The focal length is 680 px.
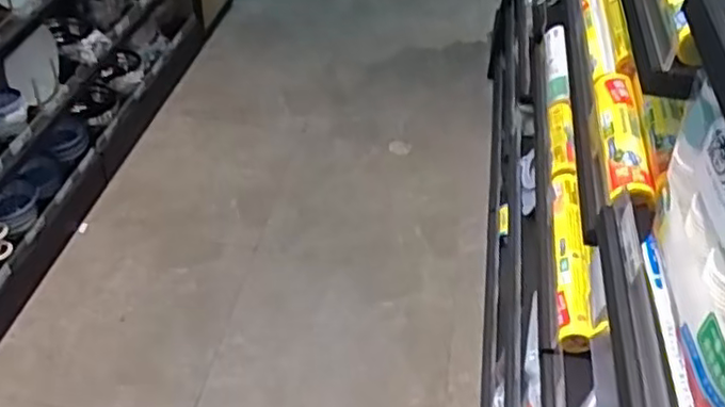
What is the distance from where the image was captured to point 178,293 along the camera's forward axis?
186.0 cm

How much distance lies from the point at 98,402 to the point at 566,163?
121.6 centimetres

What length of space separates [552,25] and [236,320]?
107.1 cm

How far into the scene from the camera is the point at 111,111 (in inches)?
88.61

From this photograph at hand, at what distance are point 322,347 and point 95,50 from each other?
3.883 feet

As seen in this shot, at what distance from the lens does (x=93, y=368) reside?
1.706m

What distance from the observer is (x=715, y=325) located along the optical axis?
54.8cm

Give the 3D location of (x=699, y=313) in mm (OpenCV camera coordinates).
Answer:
(283, 93, 577)

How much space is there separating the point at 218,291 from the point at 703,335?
1.468m

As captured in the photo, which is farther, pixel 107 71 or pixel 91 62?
pixel 107 71

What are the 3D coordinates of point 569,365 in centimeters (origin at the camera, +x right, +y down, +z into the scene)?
(29.2, 22.9, 96.6)

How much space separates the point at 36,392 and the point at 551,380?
4.130 ft

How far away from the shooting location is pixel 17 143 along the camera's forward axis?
69.78 inches

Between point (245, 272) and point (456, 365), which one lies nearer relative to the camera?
point (456, 365)

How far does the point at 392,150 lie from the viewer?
7.715 ft

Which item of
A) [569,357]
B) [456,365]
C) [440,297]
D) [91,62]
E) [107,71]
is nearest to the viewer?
[569,357]

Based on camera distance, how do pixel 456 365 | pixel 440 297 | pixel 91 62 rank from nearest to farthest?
pixel 456 365, pixel 440 297, pixel 91 62

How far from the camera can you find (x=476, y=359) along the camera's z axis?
5.502 ft

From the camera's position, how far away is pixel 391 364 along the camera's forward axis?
170.9 cm

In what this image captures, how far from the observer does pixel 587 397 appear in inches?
35.70

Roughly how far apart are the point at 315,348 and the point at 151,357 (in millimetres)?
413

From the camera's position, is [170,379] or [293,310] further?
[293,310]

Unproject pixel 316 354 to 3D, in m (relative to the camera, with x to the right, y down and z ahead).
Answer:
(-0.119, 0.387, 1.756)
